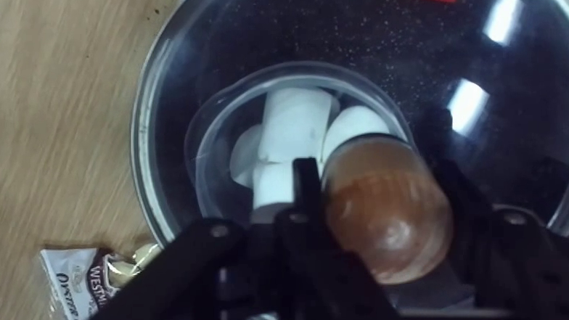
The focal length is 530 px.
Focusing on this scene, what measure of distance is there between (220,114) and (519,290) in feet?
0.430

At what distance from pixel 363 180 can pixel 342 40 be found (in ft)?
0.210

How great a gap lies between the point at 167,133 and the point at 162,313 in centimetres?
11.9

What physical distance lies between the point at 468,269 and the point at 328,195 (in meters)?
0.042

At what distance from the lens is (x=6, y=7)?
0.266 m

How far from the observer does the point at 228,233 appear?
118mm

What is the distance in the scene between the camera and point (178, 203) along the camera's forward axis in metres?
0.210

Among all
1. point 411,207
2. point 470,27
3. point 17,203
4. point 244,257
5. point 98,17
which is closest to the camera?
point 244,257

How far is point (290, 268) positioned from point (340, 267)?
0.043 ft

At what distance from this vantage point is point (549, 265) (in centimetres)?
10.1

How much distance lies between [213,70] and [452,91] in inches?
3.42

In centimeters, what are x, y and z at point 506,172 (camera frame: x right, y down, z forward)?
(8.0, 0.4, 19.4)

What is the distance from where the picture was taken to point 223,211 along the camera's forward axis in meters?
0.213

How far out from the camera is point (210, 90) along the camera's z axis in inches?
7.85

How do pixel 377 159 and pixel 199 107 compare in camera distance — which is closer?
pixel 377 159

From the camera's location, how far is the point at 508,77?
18.2 cm

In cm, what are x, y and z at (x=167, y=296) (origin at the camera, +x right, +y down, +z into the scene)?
(-2.1, 2.5, 9.8)

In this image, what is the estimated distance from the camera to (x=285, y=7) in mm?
187

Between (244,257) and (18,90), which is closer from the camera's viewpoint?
(244,257)

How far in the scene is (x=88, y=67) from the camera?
274 mm

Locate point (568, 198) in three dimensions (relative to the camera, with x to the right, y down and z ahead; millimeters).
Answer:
(101, 14, 191)

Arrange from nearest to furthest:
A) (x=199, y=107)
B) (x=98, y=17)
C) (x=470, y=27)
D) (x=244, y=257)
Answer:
(x=244, y=257)
(x=470, y=27)
(x=199, y=107)
(x=98, y=17)

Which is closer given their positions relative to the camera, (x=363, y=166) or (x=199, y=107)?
(x=363, y=166)
